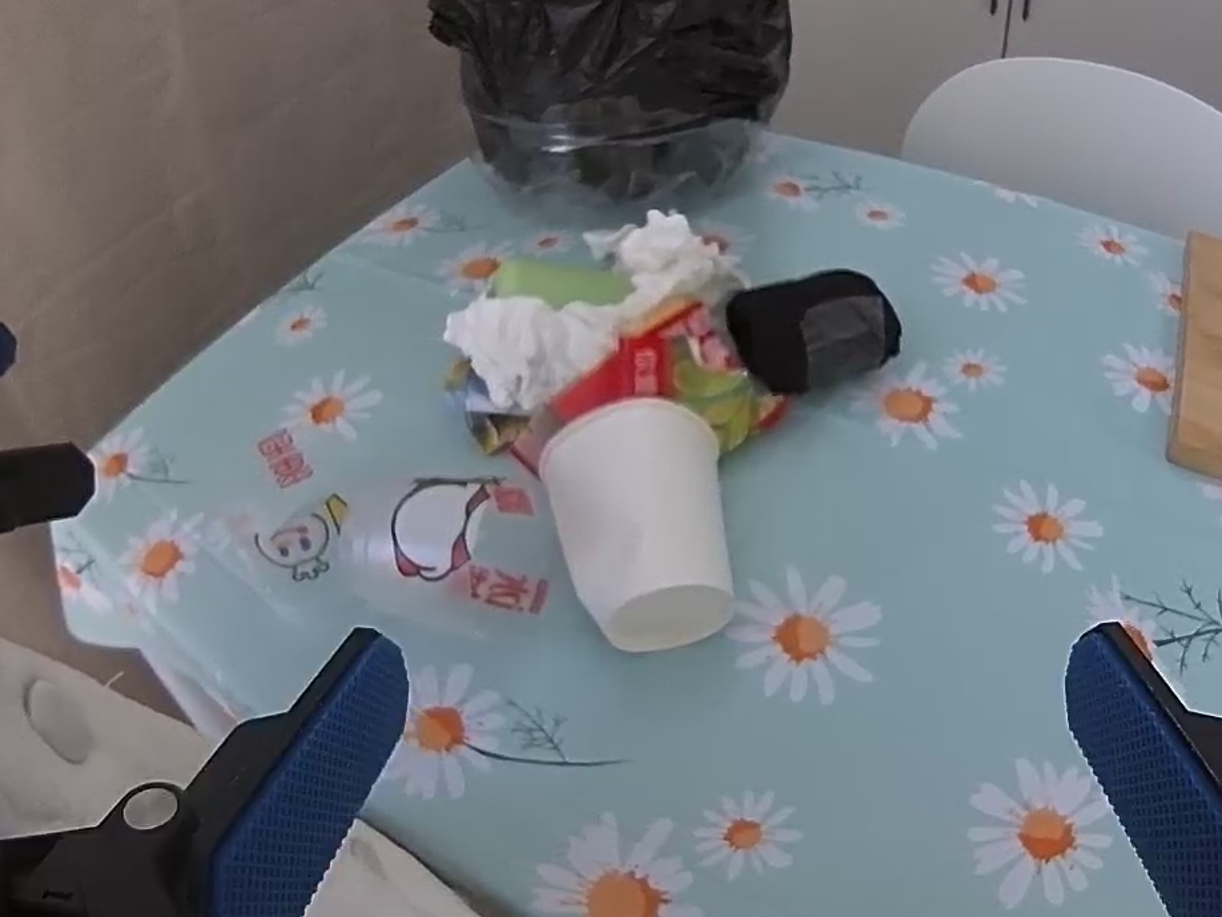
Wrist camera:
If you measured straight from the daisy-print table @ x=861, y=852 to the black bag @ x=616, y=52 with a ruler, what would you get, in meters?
Best guess: 0.444 m.
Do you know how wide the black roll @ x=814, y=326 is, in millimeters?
Somewhere near 62 mm.
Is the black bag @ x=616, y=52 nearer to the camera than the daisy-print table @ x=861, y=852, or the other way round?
That would be the daisy-print table.
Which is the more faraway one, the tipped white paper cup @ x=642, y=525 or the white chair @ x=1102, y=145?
The white chair is further away.
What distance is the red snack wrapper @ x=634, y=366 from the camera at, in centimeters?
It's roughly 38.5 cm from the lens.
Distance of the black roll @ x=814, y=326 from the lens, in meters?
It's about 0.418 m away.
